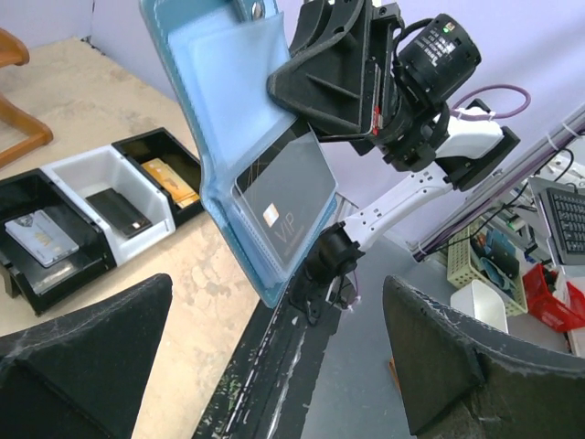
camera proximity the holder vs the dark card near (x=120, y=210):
the holder
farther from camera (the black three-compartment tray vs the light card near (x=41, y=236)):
the black three-compartment tray
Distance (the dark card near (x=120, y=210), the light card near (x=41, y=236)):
125 mm
